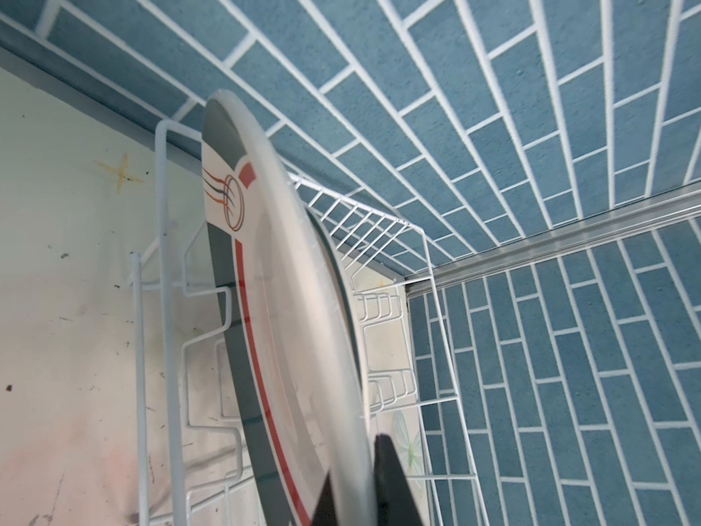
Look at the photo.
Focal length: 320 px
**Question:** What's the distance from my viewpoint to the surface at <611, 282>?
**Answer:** 19.0in.

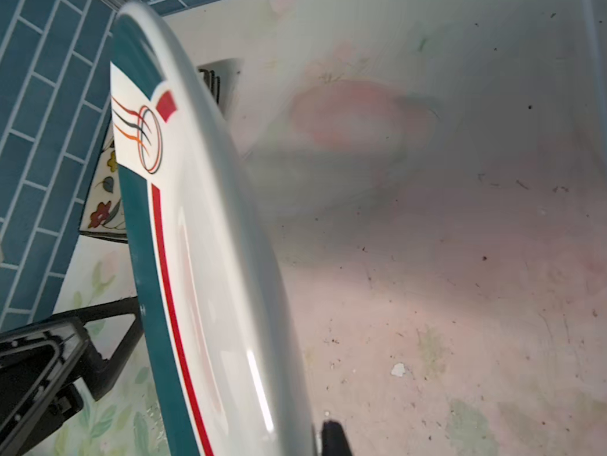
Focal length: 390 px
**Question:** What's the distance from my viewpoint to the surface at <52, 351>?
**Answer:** 9.1in.

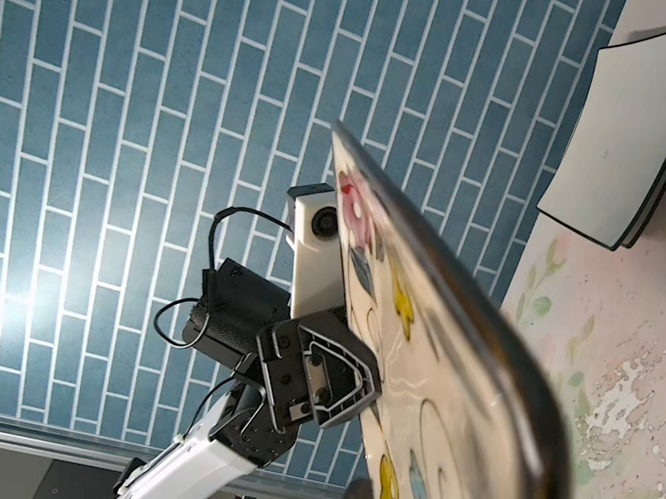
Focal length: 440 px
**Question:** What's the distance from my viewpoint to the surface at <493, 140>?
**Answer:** 26.5in.

